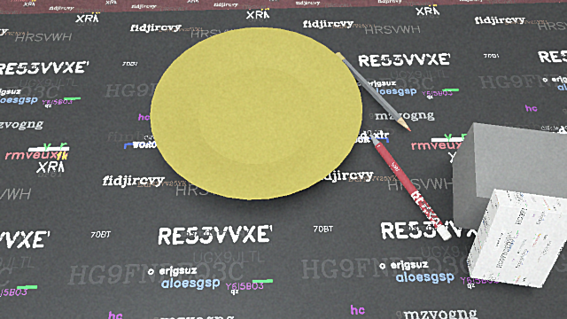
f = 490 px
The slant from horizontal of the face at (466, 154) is 90°.
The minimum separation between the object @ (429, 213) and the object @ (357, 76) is 3.4 centimeters.
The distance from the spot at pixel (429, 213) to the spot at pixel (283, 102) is 20.1 centimeters.
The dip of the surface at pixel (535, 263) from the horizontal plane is 64°.
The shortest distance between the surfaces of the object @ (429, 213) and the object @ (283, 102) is 1.8 centimeters.
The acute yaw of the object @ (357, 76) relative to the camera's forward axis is 33°.
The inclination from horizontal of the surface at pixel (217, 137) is 0°.
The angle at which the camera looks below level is 60°.
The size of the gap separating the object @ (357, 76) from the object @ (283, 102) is 1.5 centimeters.
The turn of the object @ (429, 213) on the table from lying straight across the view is 62°.
